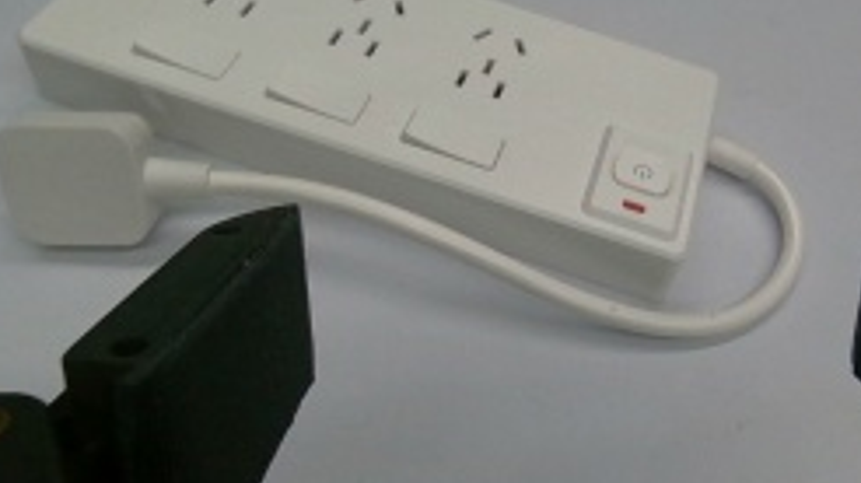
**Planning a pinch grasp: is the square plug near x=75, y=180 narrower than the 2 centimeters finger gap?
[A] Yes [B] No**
[B] No

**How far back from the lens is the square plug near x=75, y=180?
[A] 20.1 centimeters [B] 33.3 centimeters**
[A] 20.1 centimeters

